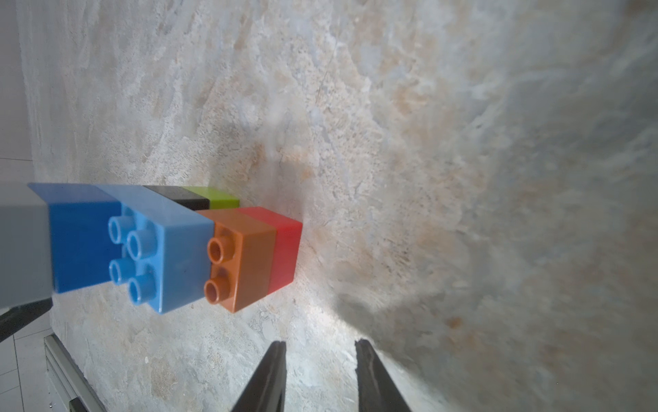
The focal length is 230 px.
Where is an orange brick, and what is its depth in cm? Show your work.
Pixel: (241, 246)
Endpoints: (211, 262), (273, 256)
Apparent size = sqrt((273 - 211)**2 + (262 - 256)**2) = 62 px
True size ~ 2.6 cm
Distance from the camera = focal length * true size / apparent size = 230 * 2.6 / 62 = 9.6 cm
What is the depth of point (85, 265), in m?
0.097
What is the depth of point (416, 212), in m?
0.092
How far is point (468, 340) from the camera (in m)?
0.086
